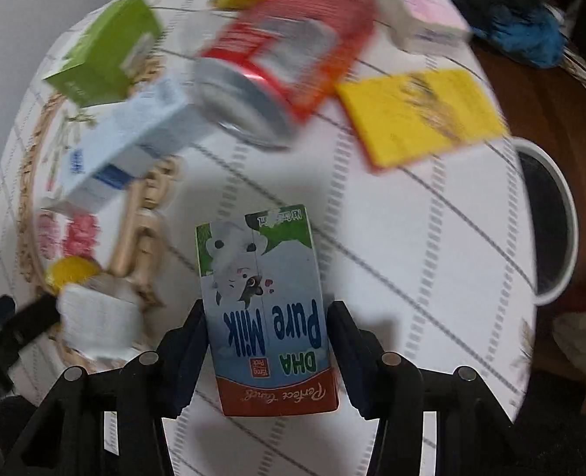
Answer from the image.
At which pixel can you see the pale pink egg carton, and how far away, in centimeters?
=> The camera can't see the pale pink egg carton from here.
How far away from the viewer does pixel <446, 73> sit? No need to be exact.
=> 13 cm
Pixel <471, 307> vs the milk carton: is the first one nearer the camera? Write 1 for yes and 0 for no.
=> 0
